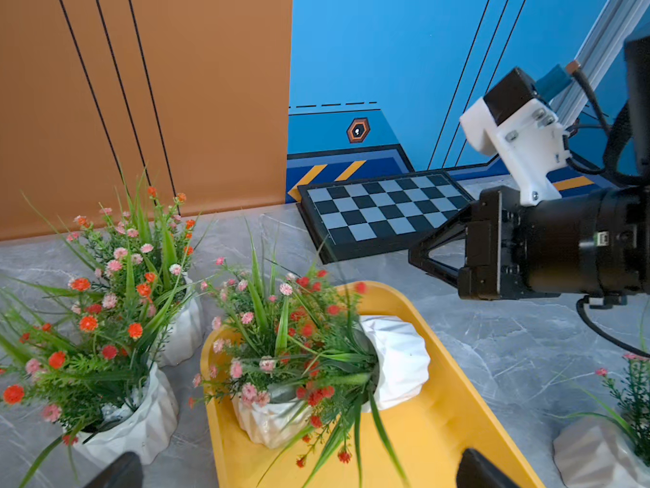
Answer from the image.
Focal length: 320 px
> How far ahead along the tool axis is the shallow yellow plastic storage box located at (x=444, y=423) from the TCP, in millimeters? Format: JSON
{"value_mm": 189}
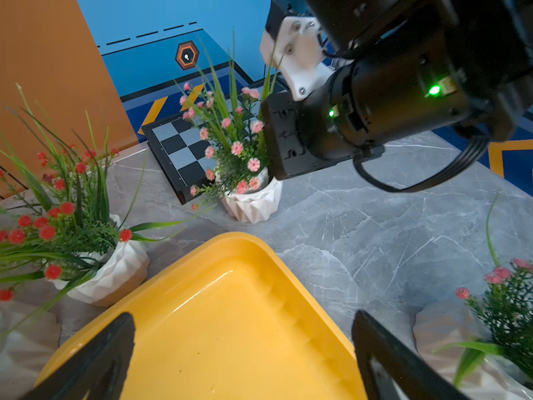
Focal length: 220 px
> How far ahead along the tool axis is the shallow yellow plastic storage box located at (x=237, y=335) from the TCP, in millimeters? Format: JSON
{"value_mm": 105}
